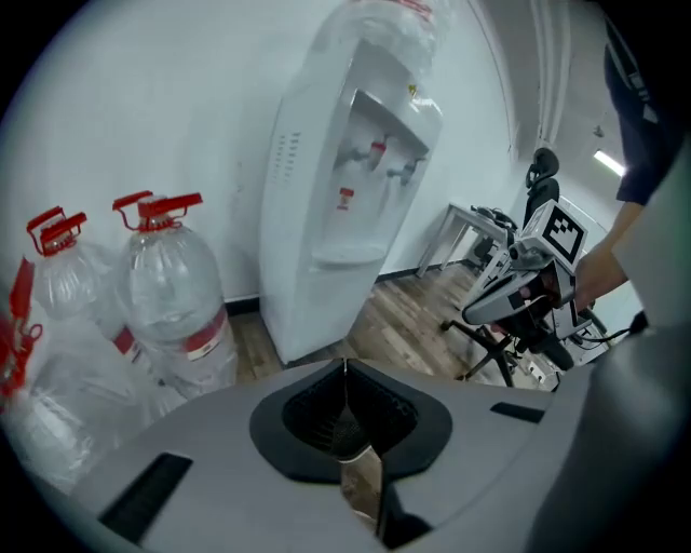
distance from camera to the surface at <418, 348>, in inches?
31.4 in
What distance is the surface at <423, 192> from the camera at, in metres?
0.882 m
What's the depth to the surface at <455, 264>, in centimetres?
270.9 cm
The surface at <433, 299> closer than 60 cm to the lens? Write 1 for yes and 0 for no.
0
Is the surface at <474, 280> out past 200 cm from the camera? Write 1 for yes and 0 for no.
1
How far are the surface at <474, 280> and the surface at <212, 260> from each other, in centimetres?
327.5 cm
